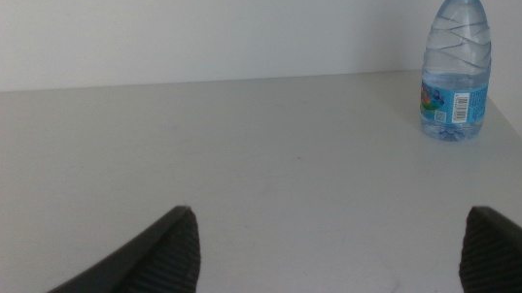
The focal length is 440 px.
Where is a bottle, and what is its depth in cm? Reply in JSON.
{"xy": [457, 55], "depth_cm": 42.0}
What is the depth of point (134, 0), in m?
0.593
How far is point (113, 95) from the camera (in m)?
0.619
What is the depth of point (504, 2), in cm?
58.5
